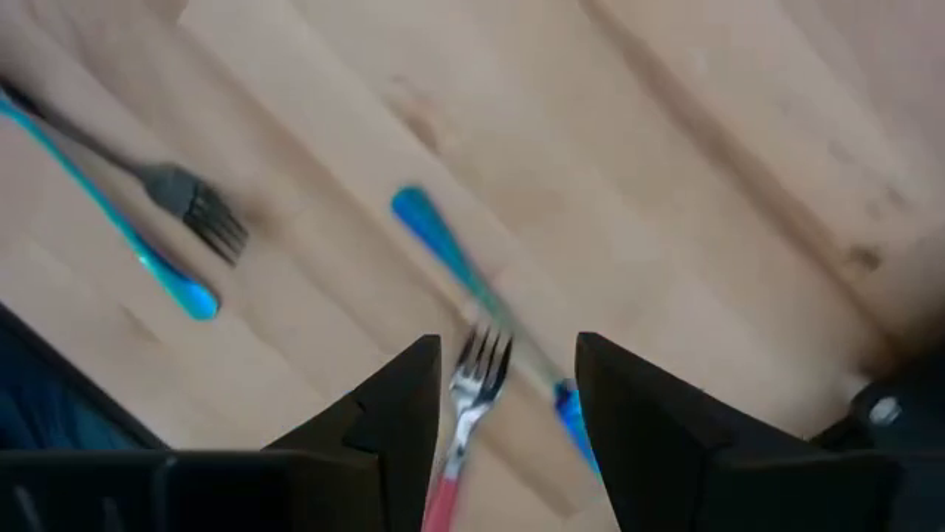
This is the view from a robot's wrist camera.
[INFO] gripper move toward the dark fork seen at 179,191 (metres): left: 0.156, up: 0.008 and forward: 0.140
